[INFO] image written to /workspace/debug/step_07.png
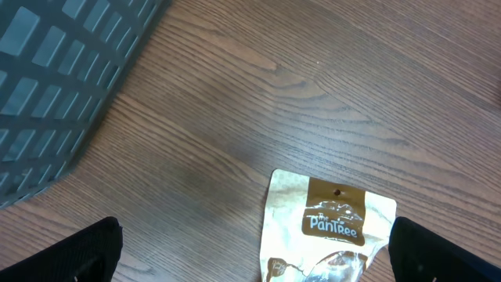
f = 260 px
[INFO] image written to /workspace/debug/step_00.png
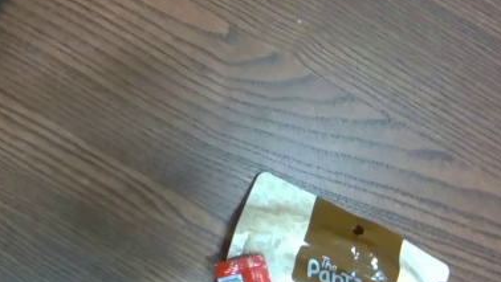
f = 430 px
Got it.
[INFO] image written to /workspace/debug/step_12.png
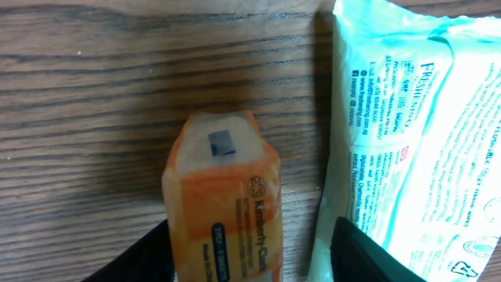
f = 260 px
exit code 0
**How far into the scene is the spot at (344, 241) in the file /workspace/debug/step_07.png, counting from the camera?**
0.273 m.

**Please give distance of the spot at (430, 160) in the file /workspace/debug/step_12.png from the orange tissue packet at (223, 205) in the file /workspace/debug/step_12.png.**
0.082 m.

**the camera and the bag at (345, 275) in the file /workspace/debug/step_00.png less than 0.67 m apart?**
Yes.

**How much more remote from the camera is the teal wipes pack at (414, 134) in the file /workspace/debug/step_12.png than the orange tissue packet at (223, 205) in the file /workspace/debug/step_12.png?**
0.026 m.

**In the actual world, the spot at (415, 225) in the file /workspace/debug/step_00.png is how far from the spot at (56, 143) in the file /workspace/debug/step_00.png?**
0.262 m.

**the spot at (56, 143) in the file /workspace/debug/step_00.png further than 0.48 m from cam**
No.

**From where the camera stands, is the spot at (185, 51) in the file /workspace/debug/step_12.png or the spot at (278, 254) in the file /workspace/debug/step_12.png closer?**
The spot at (278, 254) in the file /workspace/debug/step_12.png.

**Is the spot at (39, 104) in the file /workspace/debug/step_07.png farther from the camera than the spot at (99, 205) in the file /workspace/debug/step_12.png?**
Yes.

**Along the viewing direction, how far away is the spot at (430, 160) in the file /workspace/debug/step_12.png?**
0.095 m.

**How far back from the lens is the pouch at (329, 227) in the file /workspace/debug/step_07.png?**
0.278 m.

